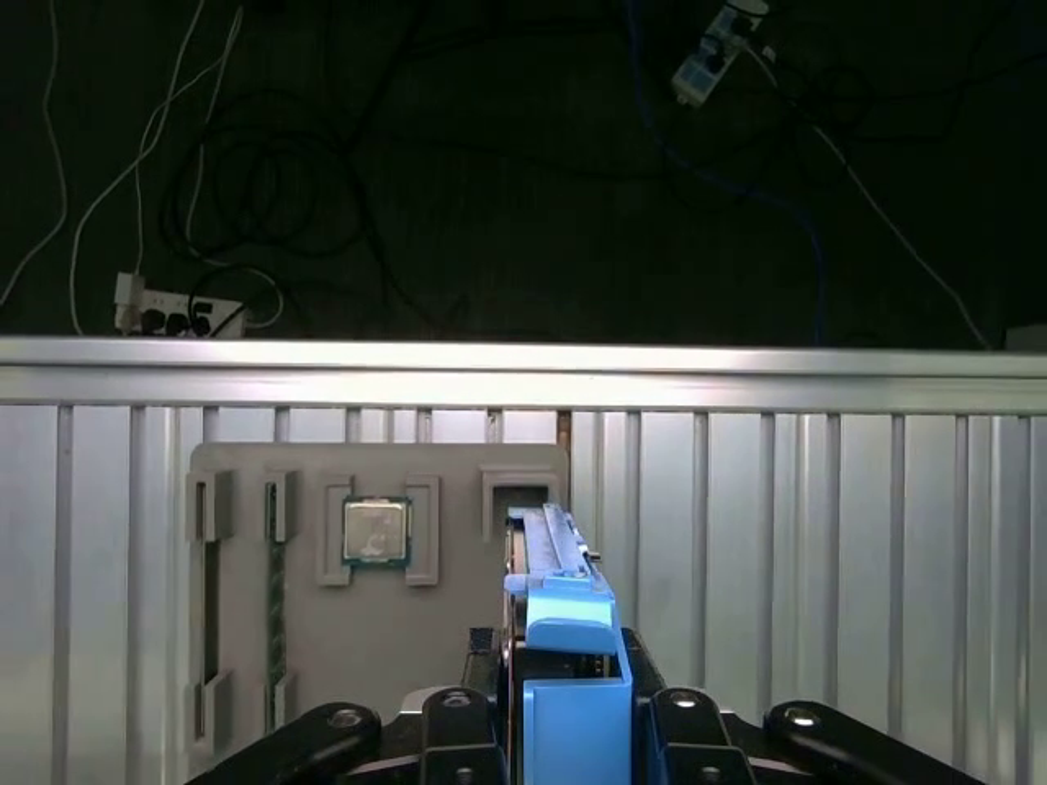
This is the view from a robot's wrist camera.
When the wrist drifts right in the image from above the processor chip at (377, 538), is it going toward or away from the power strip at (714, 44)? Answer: Toward
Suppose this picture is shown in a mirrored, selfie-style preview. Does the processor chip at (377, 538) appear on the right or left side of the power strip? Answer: Right
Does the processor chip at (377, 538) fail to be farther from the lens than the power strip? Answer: Yes
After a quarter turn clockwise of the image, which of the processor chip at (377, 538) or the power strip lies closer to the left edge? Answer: The processor chip
